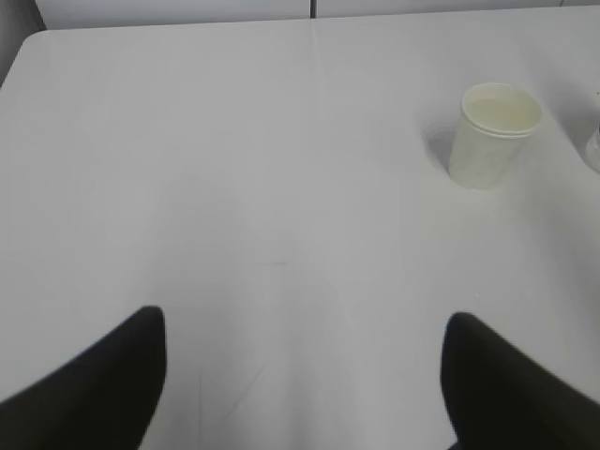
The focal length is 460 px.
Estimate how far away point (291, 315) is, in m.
0.365
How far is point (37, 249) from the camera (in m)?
0.397
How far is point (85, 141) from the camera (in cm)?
48.6
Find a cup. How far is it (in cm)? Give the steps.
Location: (501, 116)
Edges: (485, 188), (506, 84)
Size in pixels = sqrt((506 - 485)**2 + (188 - 84)**2) = 106 px
True size ~ 9.6 cm
Distance from the camera = focal length * true size / size in pixels = 460 * 9.6 / 106 = 41.7 cm
